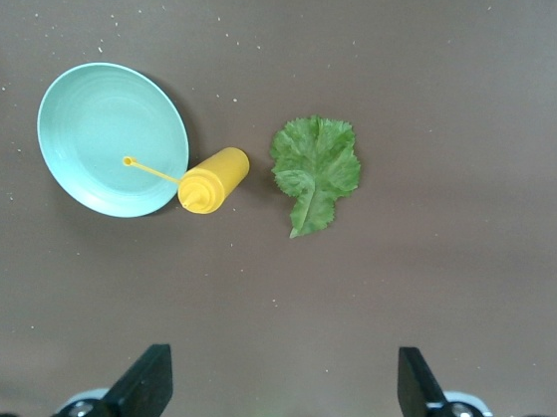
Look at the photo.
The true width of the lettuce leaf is 4.3 inches.
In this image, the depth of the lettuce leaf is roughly 20.0 inches.
